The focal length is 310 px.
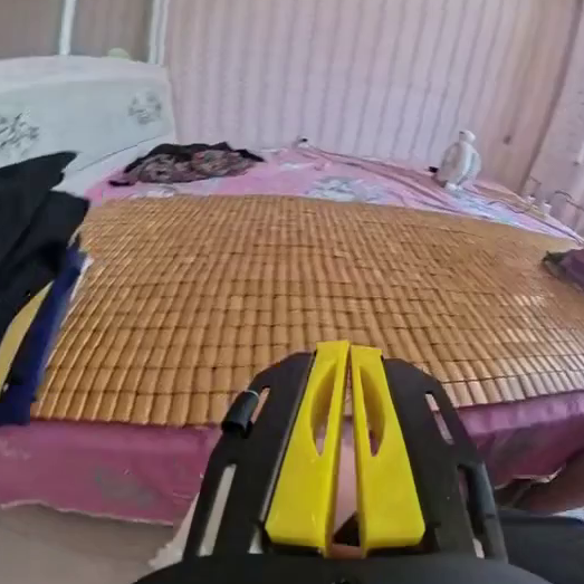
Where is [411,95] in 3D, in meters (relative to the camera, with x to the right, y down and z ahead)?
(0.786, -1.468, 1.966)

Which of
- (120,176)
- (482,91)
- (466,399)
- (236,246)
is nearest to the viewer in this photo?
(466,399)

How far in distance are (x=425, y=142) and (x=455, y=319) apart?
2125mm

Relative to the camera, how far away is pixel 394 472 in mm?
64

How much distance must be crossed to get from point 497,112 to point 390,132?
0.91 meters

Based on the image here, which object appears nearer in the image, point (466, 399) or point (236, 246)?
point (466, 399)

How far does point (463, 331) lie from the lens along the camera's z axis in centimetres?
51.6

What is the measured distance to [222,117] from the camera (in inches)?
82.74

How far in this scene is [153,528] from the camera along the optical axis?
658 mm

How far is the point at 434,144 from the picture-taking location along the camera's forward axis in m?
2.15

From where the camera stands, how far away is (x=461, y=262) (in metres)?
0.77

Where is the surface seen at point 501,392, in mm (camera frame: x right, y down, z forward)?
(318, 147, 390)

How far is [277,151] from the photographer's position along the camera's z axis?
199.5cm

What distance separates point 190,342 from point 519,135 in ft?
9.39

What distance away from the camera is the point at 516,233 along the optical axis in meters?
1.06

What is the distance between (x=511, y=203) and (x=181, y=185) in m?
1.73

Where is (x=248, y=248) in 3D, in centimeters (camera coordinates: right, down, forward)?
(-10.3, -10.3, 74.6)

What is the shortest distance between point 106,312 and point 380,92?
225.5 cm

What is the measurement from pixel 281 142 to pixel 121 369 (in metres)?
2.15

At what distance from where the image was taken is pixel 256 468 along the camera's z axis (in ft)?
0.23

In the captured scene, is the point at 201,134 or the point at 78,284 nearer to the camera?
the point at 78,284

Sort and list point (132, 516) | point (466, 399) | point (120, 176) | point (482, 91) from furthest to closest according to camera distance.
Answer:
point (482, 91), point (120, 176), point (132, 516), point (466, 399)

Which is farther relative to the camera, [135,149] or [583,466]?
[135,149]
